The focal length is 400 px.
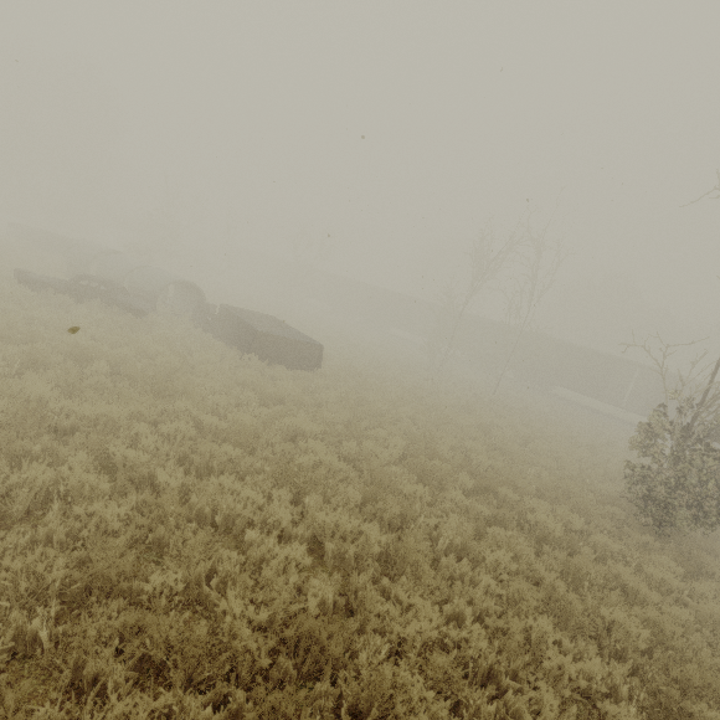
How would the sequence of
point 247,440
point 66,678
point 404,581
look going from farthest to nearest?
point 247,440 > point 404,581 > point 66,678

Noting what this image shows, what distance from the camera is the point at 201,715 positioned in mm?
3204

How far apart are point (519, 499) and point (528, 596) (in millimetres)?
4227

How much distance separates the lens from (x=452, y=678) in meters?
4.12

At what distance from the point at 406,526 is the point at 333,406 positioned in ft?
17.4

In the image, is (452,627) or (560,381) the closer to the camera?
(452,627)

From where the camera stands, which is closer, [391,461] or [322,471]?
[322,471]

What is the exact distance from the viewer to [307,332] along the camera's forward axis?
2790 centimetres

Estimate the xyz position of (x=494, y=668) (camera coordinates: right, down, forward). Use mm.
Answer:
(1566, 3574, 4582)

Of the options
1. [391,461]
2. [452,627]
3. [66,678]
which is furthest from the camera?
[391,461]

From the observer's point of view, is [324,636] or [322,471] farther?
[322,471]

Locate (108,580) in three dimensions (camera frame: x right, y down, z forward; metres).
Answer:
(-2.54, 2.23, 4.09)

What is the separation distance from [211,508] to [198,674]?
253cm

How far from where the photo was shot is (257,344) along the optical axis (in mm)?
15091

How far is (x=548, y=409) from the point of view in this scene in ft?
89.2

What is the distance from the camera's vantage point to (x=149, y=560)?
193 inches

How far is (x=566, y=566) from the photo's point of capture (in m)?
7.18

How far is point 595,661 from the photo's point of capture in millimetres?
4995

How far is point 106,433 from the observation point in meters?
6.82

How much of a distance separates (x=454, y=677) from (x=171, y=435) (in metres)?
5.87

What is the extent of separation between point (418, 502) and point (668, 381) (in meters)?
31.1
